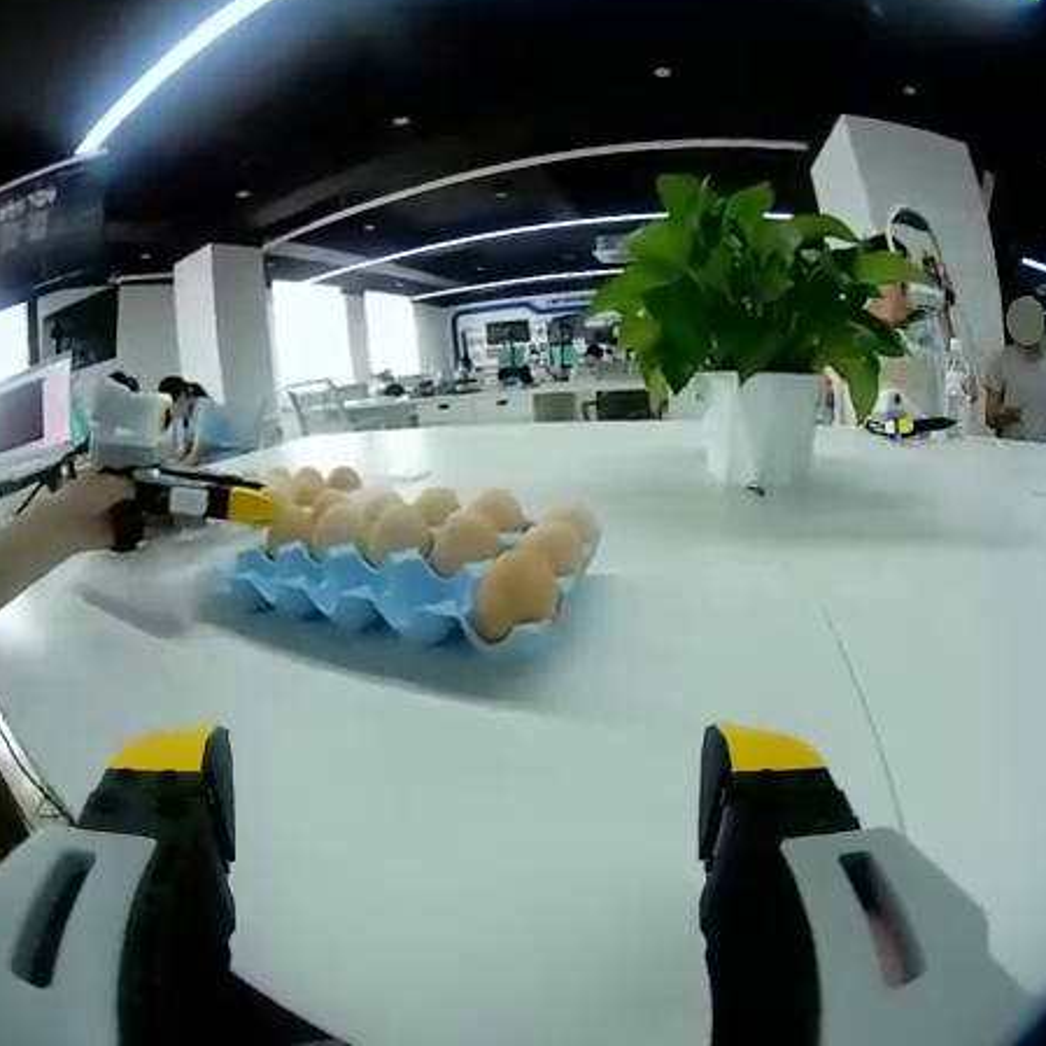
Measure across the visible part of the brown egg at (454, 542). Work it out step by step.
Real span ~ 3.9 cm
Edges: (431, 552), (494, 526)
Span in the image = sqrt((494 - 431)**2 + (552 - 526)**2) = 68 px
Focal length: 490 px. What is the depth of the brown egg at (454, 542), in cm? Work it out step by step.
Distance from the camera = focal length * real span / span in the image = 490 * 3.9 / 68 = 28.1 cm
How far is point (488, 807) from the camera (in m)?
0.15
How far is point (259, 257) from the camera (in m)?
4.20
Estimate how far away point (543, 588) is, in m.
0.22
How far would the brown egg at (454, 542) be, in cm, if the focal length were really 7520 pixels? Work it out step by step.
Distance from the camera = focal length * real span / span in the image = 7520 * 3.9 / 68 = 431.3 cm
